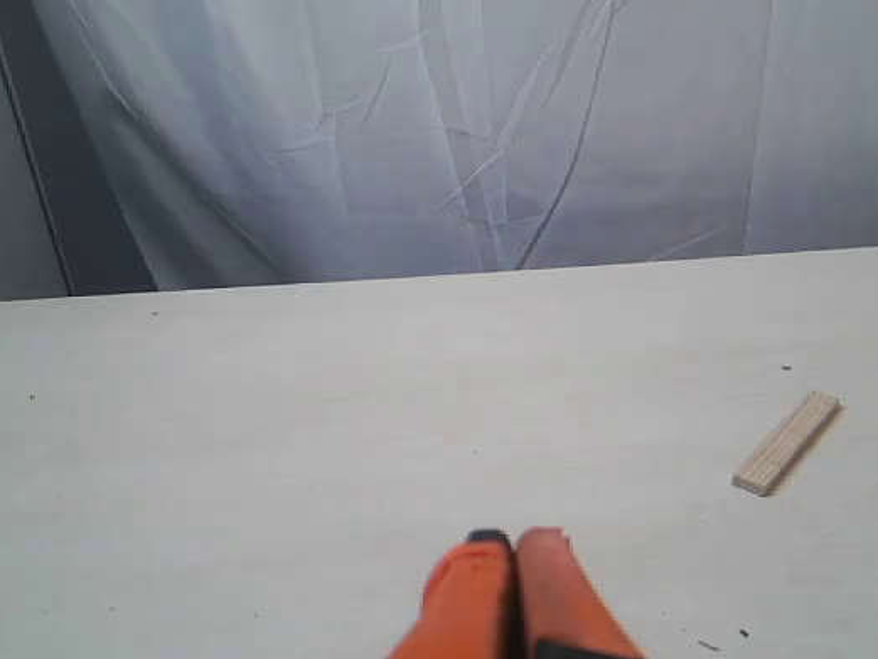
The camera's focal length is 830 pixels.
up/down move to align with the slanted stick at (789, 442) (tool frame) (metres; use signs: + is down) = 0.137
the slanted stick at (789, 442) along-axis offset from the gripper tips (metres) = 0.333
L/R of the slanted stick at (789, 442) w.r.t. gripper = right
